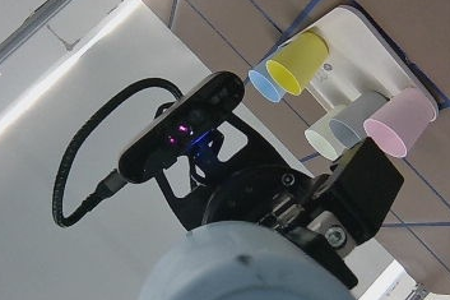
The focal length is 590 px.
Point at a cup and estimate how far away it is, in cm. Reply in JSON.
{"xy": [295, 64], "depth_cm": 95.9}
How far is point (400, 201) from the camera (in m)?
1.23
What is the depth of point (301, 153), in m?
1.49
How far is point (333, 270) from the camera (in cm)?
20.0
